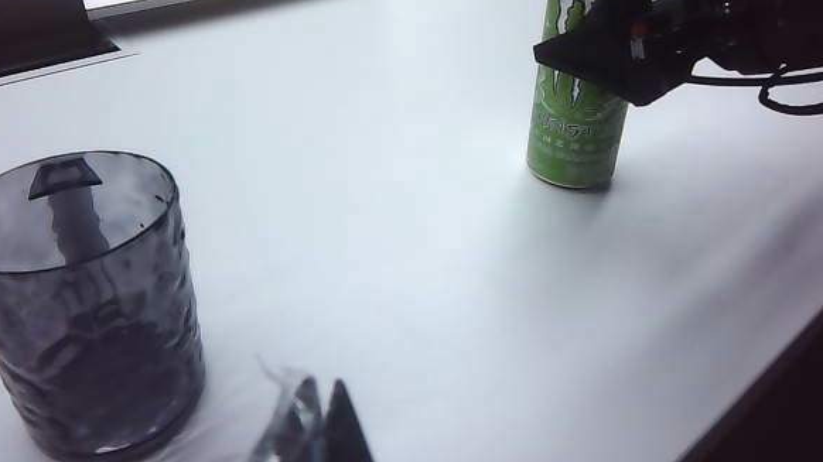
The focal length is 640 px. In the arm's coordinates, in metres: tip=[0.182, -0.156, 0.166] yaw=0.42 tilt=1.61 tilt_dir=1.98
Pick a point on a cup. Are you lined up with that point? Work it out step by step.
Cup: at (74, 303)
Spot straight below the gripper: below the image
Offset right in the image ≈ -0.095 m
Offset up in the image ≈ 0.097 m
Image right, in the arm's axes = (cos(yaw), sin(yaw)) = (cos(0.42), sin(0.42)) = (0.913, 0.408)
Image up, in the arm's axes = (-sin(yaw), cos(yaw)) = (-0.408, 0.913)
Move = offset right × image right + offset up × image up = -0.095 × (0.913, 0.408) + 0.097 × (-0.408, 0.913) = (-0.126, 0.050) m
New position = tip + move = (0.182, -0.156) + (-0.126, 0.050) = (0.056, -0.106) m
Length of the move = √((-0.126)² + 0.050²) = 0.136 m
Lined up (within 0.02 m)? 0.136 ≥ 0.02, so no
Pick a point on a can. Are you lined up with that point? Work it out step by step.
Can: at (574, 130)
Spot straight below the gripper: below the image
Offset right in the image ≈ 0.120 m
Offset up in the image ≈ 0.285 m
Image right, in the arm's axes = (cos(yaw), sin(yaw)) = (cos(0.42), sin(0.42)) = (0.913, 0.408)
Image up, in the arm's axes = (-sin(yaw), cos(yaw)) = (-0.408, 0.913)
Move = offset right × image right + offset up × image up = 0.120 × (0.913, 0.408) + 0.285 × (-0.408, 0.913) = (-0.007, 0.309) m
New position = tip + move = (0.182, -0.156) + (-0.007, 0.309) = (0.175, 0.153) m
Length of the move = √((-0.007)² + 0.309²) = 0.309 m
Lined up (within 0.02 m)? 0.309 ≥ 0.02, so no
